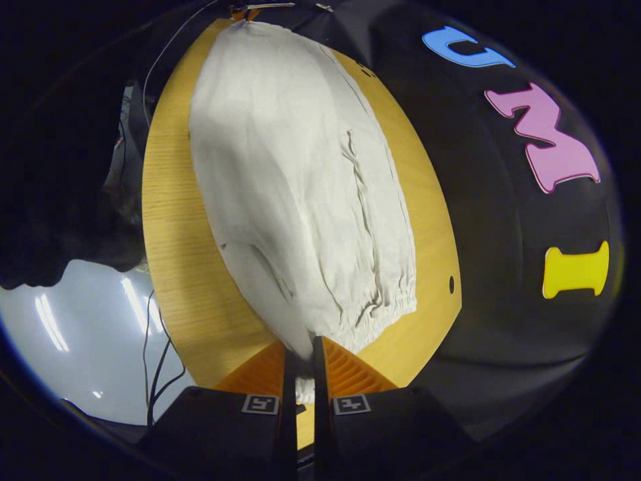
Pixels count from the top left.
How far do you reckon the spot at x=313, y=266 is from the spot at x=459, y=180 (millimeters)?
roughly 655 millimeters
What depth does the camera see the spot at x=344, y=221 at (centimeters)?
roughly 22.9 centimeters
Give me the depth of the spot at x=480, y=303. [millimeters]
roughly 542 millimeters
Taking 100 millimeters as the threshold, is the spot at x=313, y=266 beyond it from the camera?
yep
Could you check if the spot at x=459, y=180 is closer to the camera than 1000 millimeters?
yep
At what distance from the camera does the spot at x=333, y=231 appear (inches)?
roughly 8.3 inches
